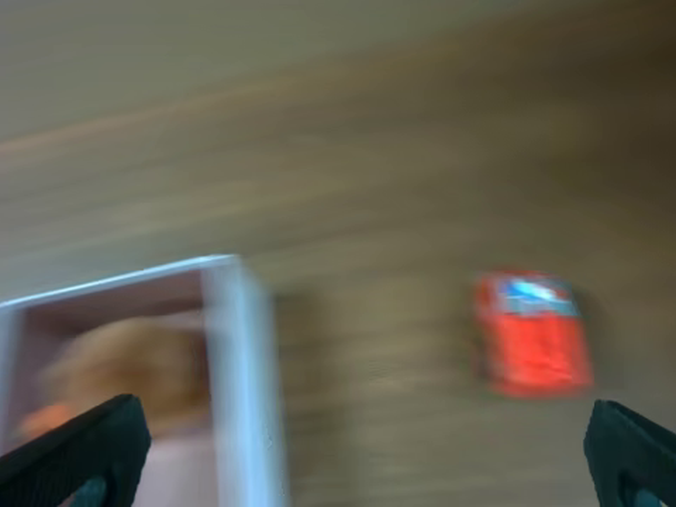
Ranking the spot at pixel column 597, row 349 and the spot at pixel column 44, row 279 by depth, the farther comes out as the spot at pixel column 44, row 279.
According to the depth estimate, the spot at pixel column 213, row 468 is 0.372 m from the camera.
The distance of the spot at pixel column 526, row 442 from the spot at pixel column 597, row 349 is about 0.096 m.
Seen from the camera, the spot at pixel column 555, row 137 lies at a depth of 0.444 m.
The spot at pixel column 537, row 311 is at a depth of 0.313 m.
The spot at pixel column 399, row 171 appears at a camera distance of 0.459 m.
